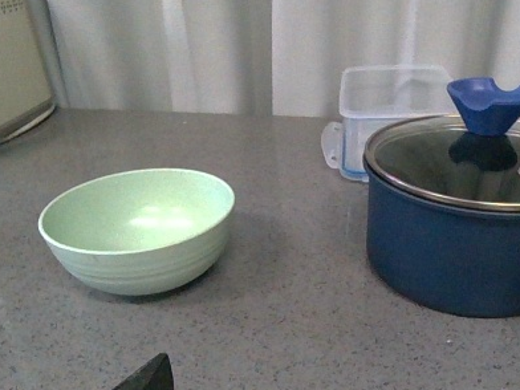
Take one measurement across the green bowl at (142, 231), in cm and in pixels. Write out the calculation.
True size ~ 12.5 cm
Opposite edges: (40, 232), (228, 232)
Size in the image = 228 - 40 = 188 px
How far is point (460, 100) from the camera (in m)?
0.348
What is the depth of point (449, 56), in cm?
68.8
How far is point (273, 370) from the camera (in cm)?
31.7
